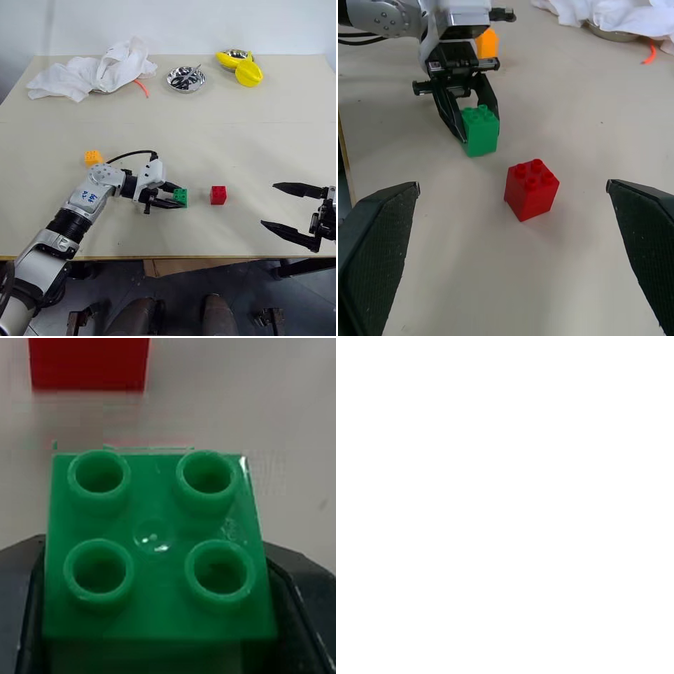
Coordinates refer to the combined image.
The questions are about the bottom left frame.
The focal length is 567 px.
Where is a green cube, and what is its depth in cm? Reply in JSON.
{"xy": [156, 576], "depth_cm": 7.9}
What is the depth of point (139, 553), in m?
0.08
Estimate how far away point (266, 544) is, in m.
0.09
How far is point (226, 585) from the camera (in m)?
0.08
